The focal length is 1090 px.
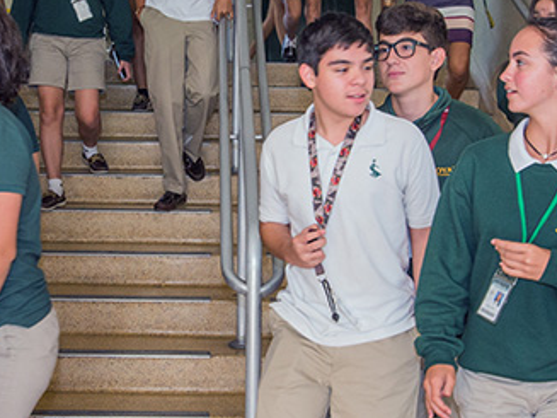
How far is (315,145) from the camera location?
2798mm

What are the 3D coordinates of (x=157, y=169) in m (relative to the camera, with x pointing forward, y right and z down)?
(5.58, -0.62, -0.20)

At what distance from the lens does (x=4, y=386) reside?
2.36 meters

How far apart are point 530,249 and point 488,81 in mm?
4096

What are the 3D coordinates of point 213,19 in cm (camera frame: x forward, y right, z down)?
(527, -31, -92)

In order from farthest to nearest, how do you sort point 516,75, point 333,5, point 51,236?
point 333,5, point 51,236, point 516,75

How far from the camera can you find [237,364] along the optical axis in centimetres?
409

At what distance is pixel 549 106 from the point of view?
2454 mm

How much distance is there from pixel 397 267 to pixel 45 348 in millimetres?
895

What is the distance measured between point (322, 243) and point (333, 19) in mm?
600

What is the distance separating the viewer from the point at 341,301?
2.72 meters

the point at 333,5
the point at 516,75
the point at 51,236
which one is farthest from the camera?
the point at 333,5

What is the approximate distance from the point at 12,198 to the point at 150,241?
2.82 meters

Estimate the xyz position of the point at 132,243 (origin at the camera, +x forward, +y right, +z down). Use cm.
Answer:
(508, -69, 16)

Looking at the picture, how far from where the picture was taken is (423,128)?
323cm

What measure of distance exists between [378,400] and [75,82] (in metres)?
2.96

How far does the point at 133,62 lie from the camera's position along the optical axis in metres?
6.25

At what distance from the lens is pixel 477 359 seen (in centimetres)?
245

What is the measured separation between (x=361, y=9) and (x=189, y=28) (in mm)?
1352

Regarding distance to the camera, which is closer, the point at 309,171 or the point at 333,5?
the point at 309,171

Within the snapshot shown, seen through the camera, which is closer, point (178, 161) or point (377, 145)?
point (377, 145)

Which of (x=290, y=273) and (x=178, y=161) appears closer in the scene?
(x=290, y=273)

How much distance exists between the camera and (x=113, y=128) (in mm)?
5835
